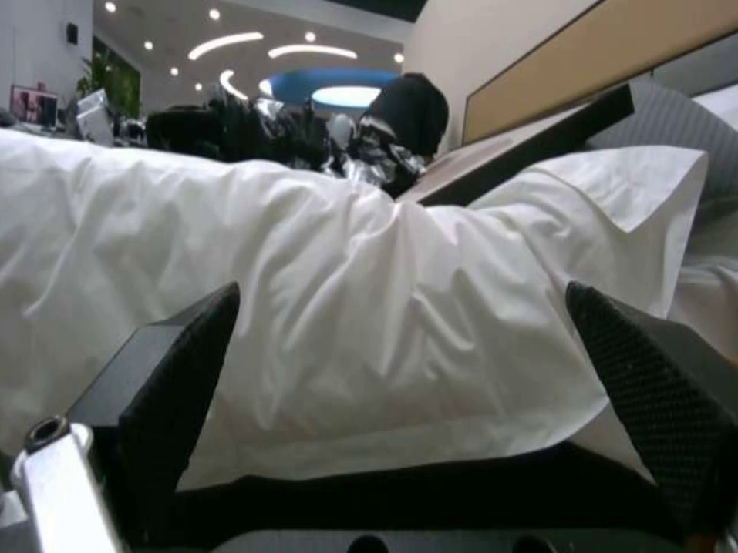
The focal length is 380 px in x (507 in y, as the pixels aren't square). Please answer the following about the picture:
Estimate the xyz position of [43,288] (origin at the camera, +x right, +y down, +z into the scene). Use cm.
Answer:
(-24.0, 0.7, 27.6)

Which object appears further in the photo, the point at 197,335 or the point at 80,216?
the point at 80,216

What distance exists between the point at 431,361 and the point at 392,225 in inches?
3.50

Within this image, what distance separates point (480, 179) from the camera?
407mm

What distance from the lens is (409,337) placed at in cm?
29.9

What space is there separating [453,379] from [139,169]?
0.938ft

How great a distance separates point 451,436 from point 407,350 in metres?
0.071

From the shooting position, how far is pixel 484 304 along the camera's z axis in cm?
30.7

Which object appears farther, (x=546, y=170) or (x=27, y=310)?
(x=546, y=170)

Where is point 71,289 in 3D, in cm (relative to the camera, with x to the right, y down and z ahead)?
(-22.1, 0.7, 27.8)

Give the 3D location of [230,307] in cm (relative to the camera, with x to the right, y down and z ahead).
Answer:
(-4.3, 0.7, 11.7)

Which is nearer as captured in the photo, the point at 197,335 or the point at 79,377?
the point at 197,335

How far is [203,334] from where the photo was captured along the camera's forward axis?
0.326ft

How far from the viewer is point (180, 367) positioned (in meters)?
0.090

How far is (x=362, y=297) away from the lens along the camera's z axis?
11.61 inches

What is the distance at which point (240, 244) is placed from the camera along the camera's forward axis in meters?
0.293

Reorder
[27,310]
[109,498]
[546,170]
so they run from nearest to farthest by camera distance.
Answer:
[109,498]
[27,310]
[546,170]

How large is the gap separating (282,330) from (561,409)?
9.26 inches

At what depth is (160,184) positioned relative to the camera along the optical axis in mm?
301

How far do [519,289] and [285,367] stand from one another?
0.644 feet

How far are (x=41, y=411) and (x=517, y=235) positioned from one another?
1.280 ft

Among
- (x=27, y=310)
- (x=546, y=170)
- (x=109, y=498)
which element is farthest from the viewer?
(x=546, y=170)

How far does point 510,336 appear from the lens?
309 millimetres
